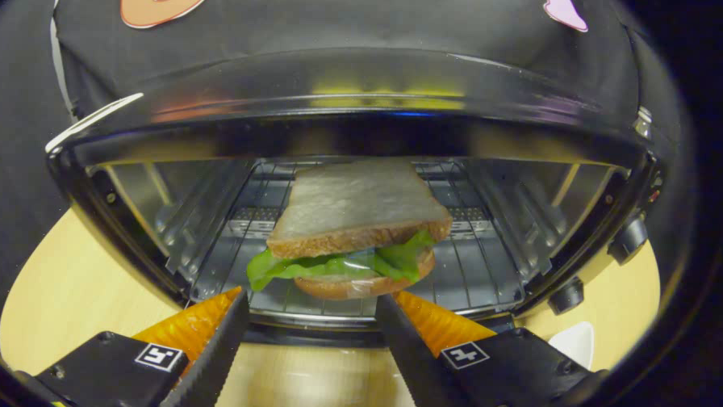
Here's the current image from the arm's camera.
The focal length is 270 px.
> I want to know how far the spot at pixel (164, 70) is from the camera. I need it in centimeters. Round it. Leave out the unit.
30
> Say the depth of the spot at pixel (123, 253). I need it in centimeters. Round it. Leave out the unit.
10
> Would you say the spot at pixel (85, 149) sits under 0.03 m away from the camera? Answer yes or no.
no
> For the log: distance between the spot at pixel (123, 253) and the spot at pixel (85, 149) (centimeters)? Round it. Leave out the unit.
8
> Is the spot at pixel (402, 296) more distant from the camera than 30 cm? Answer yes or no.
no
